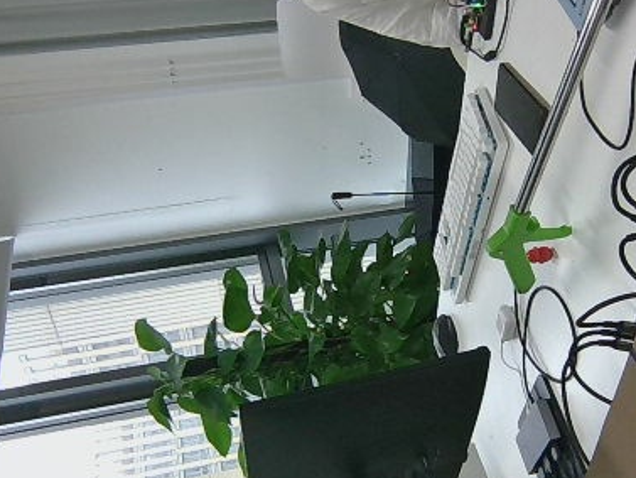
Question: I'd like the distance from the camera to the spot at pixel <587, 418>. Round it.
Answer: 39 inches.

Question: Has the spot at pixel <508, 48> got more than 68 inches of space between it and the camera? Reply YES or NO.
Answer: NO.

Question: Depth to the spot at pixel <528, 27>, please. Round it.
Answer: 40 inches.

